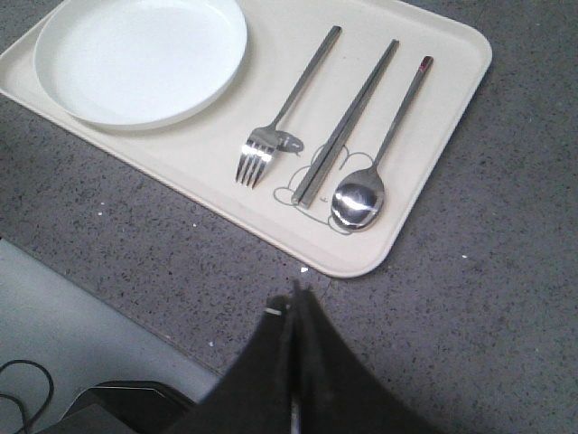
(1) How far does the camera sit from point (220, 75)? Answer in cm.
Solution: 38.7 centimetres
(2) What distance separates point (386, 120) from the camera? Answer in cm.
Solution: 36.9 centimetres
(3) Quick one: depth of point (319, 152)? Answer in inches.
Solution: 14.1 inches
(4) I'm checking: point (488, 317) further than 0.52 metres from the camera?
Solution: no
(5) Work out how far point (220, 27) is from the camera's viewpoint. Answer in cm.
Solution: 41.4 centimetres
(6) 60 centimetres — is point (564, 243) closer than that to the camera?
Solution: yes
